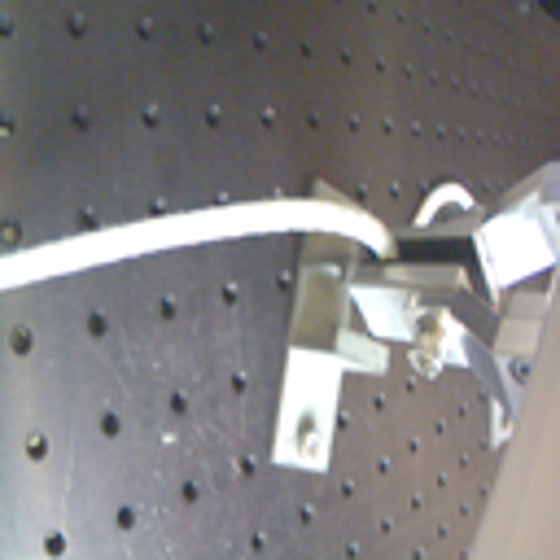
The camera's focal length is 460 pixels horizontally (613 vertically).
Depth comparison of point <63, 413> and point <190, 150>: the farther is point <190, 150>.
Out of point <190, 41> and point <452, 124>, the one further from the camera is point <452, 124>.
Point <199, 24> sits 16 cm from the camera.
